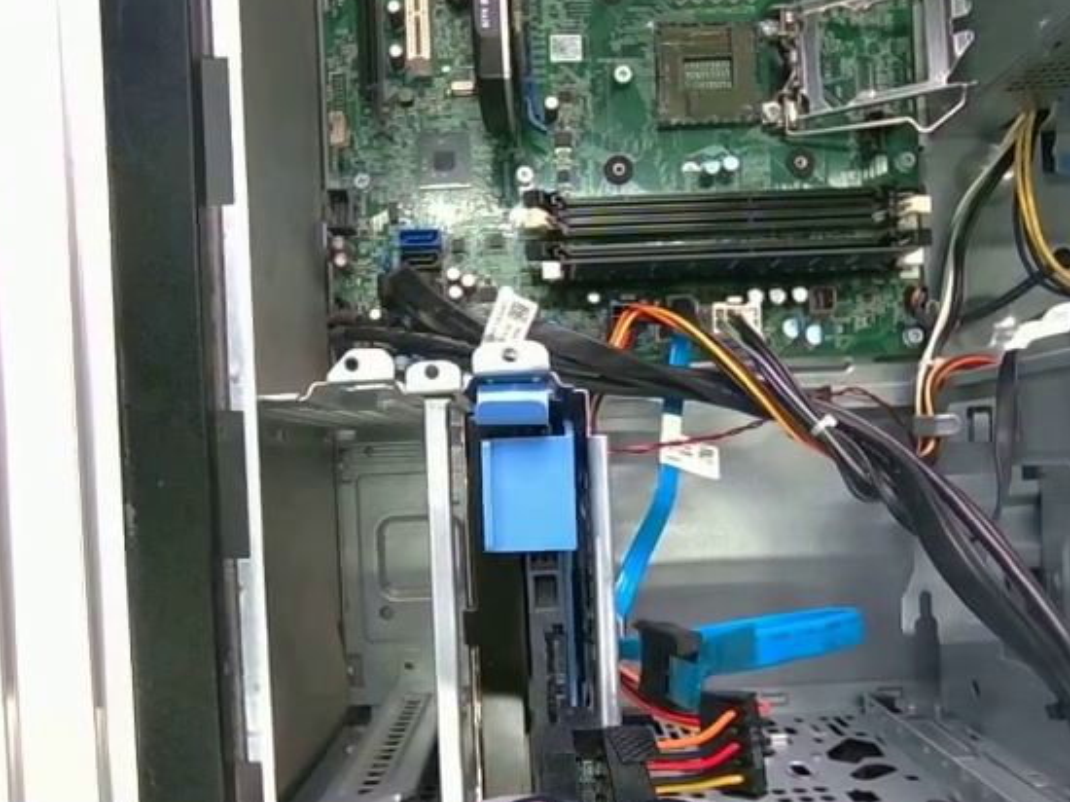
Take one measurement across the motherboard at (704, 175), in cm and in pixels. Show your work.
True size ≈ 24.3 cm
Endpoints: (327, 175), (921, 175)
Apparent size = 921 - 327 = 594 px
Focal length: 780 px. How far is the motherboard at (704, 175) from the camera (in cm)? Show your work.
Distance from the camera = focal length × true size / apparent size = 780 × 24.3 / 594 = 31.9 cm
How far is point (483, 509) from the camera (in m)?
0.175
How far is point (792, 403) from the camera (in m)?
0.261
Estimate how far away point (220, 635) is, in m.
0.162
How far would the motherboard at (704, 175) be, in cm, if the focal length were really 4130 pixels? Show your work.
Distance from the camera = focal length × true size / apparent size = 4130 × 24.3 / 594 = 169.0 cm
